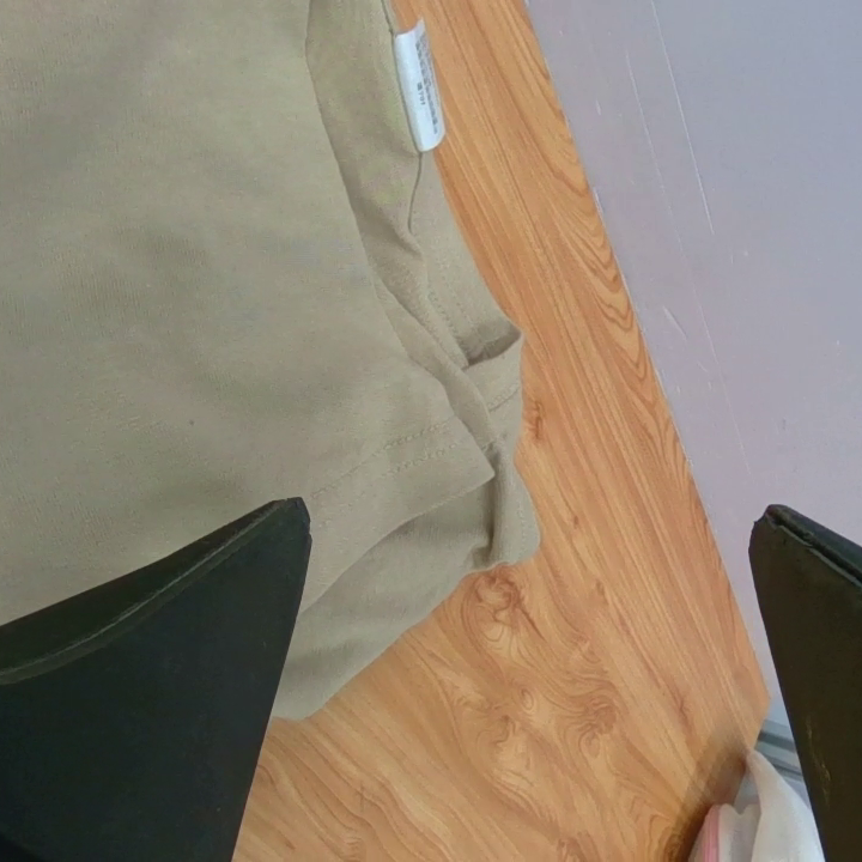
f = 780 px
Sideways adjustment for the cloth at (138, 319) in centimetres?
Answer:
left by 9.2
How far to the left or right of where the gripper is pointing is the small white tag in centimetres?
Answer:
left by 3.1
